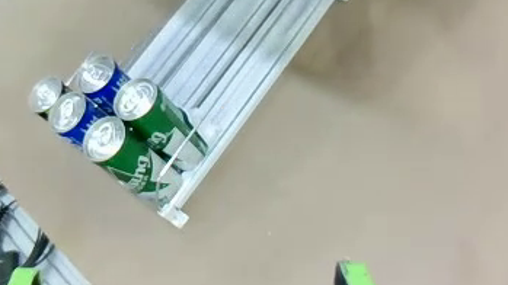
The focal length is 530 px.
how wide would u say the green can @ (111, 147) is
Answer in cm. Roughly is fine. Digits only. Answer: 5
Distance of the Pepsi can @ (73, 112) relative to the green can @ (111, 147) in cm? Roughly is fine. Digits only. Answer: 8
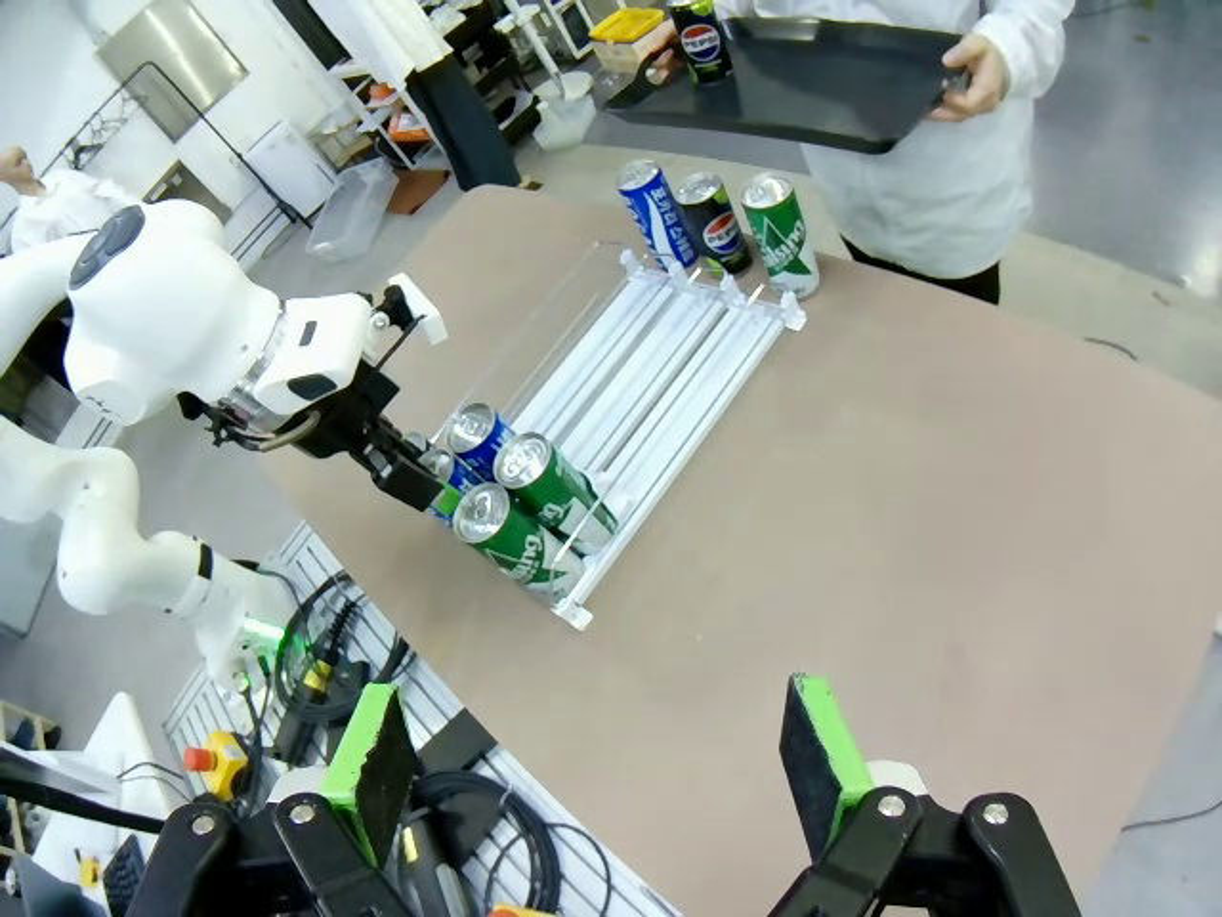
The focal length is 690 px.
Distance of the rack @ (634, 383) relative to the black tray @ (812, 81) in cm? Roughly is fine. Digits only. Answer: 36
